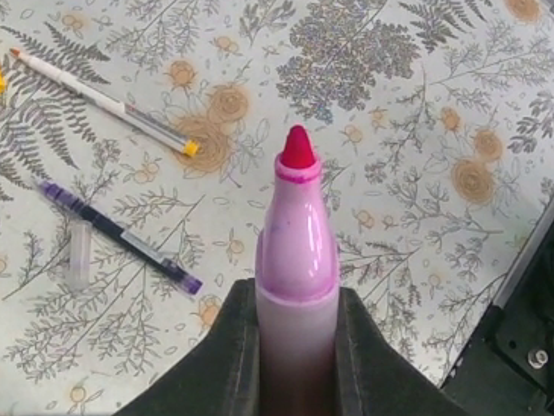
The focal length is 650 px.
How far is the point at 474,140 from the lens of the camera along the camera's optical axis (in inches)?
21.01

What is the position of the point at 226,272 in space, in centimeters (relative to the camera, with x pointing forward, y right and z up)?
(42.5, -3.2, -4.2)

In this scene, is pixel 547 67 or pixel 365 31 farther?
pixel 547 67

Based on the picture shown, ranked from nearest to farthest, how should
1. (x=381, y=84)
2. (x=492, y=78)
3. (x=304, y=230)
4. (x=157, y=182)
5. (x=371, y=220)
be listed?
(x=304, y=230) → (x=157, y=182) → (x=371, y=220) → (x=381, y=84) → (x=492, y=78)

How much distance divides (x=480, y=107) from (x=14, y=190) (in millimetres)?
372

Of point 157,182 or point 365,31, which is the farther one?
point 365,31

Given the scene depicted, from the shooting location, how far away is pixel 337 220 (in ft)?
1.52

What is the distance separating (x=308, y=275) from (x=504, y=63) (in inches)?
21.05

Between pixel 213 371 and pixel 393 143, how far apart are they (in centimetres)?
42.9

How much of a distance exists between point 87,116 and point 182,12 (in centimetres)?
11.4

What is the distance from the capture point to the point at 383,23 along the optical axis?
1.807 ft

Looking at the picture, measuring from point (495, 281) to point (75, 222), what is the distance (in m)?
0.30

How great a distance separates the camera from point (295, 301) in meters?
0.11

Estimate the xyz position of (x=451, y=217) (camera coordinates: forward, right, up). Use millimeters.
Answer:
(497, 135, -8)

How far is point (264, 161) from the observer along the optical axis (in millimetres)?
464

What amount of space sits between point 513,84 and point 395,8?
0.13m

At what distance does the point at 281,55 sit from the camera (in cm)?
50.4

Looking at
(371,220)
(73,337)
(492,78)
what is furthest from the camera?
(492,78)

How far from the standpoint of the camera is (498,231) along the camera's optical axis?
0.51 m

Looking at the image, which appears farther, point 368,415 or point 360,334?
point 360,334

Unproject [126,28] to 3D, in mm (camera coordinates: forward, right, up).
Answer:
(471, -106, 128)

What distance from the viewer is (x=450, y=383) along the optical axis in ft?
1.45

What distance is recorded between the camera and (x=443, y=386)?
0.44m
